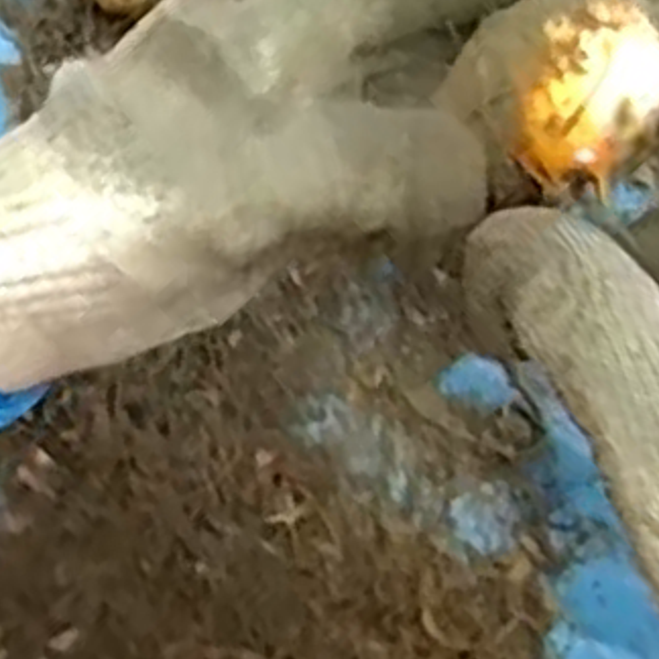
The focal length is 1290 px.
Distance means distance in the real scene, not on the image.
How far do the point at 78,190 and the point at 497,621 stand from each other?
0.25 metres

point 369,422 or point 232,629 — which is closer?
point 232,629

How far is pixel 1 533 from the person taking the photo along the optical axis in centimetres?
45.6

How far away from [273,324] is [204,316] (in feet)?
0.53

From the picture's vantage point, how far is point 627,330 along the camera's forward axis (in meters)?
0.25

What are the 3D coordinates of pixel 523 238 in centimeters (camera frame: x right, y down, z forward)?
(3.8, -1.8, 25.4)

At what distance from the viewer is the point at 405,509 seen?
0.47m

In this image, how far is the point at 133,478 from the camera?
1.463ft

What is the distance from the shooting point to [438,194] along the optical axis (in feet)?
0.93

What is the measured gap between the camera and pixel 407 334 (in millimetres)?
481

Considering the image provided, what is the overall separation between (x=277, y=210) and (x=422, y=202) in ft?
0.10

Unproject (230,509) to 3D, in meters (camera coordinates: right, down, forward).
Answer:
(-0.034, 0.062, 0.447)

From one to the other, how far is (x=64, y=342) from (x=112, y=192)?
4.4 centimetres

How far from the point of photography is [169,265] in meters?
0.28

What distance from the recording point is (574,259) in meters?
0.25

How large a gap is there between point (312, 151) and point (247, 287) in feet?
0.17

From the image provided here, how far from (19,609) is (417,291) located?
0.602ft

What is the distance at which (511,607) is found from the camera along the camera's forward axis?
0.46 m

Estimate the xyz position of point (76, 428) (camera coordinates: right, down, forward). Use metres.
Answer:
(-0.091, 0.035, 0.463)
